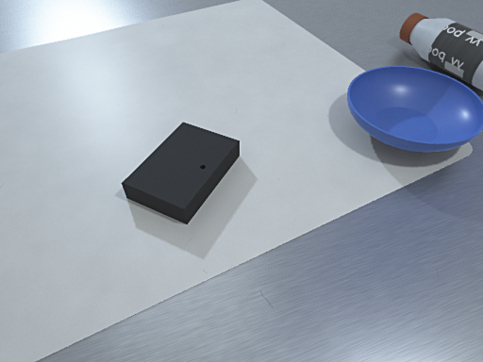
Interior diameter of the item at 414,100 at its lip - 0.10 m
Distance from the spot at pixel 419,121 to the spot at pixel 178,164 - 0.21 m
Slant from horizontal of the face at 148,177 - 0 degrees
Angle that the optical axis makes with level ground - 47 degrees
